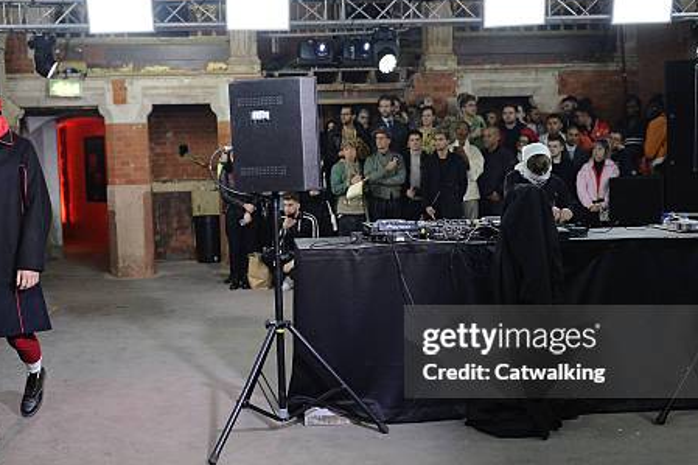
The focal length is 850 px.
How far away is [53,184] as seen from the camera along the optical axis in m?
13.6

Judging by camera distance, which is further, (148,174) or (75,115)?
(75,115)

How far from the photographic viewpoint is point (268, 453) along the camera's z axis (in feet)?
14.0

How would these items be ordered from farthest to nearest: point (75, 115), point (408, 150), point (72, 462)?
point (75, 115) → point (408, 150) → point (72, 462)

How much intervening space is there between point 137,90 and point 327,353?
7242 mm

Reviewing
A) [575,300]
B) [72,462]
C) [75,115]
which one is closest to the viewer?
[72,462]

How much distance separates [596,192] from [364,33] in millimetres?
3667

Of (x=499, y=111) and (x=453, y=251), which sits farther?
(x=499, y=111)

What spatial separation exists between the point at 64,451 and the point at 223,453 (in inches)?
33.1

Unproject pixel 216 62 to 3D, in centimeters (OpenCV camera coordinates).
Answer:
(-178, -228, 1139)

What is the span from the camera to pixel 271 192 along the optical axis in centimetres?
449

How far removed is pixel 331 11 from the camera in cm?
1190

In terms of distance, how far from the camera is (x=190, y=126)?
12802mm

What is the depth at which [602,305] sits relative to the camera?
5046 millimetres

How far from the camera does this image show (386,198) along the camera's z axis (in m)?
9.07

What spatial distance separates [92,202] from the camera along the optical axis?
55.7 feet

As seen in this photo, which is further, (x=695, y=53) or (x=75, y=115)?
(x=75, y=115)

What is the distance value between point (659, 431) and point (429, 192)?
4586 mm

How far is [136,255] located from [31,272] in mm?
7101

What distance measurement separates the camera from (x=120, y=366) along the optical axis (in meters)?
6.20

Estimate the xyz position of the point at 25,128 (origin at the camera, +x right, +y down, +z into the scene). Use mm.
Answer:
(-4716, -1520, 12240)

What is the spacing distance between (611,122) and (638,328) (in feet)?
24.2

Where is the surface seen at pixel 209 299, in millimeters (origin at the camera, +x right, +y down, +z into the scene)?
(-1505, 719, 9066)
